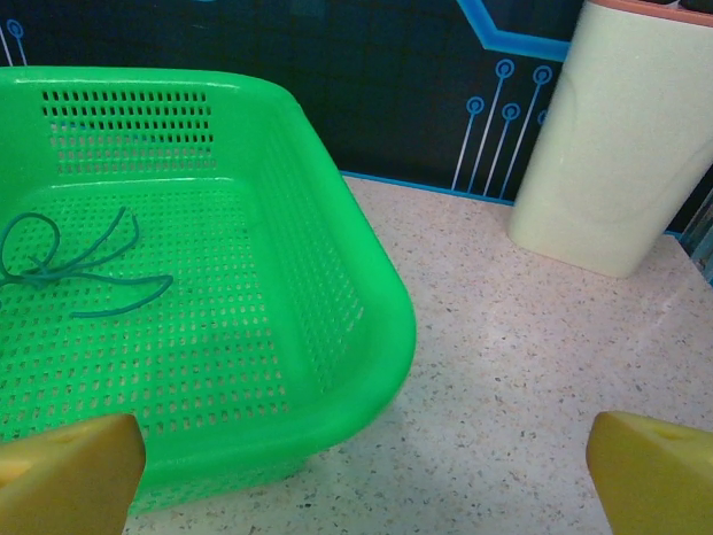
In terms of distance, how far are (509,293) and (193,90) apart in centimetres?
31.4

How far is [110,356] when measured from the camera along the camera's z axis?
26.5 centimetres

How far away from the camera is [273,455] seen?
154 millimetres

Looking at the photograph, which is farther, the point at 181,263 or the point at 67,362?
the point at 181,263

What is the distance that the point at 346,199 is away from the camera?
0.833 ft

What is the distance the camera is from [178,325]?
289 mm

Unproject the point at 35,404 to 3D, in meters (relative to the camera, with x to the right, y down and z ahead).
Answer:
(-0.170, 0.073, 0.235)

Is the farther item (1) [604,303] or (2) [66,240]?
(1) [604,303]

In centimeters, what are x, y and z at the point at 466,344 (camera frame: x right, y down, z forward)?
(7.7, 5.4, 31.2)

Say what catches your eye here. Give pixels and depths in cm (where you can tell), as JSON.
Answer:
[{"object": "cream container", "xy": [630, 130], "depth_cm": 32.2}, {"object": "green basket", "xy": [332, 278], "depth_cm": 23.8}, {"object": "dark green cable", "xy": [70, 266]}]

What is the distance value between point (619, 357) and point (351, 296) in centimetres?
22.3

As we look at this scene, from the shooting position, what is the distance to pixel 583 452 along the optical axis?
25.6 centimetres

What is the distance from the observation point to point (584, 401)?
285 millimetres

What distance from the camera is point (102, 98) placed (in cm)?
37.6

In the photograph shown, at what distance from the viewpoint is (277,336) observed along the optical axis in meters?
0.290

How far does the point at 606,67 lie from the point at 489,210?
179 mm

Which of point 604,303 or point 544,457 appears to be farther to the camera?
point 604,303

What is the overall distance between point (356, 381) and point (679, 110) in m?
0.298
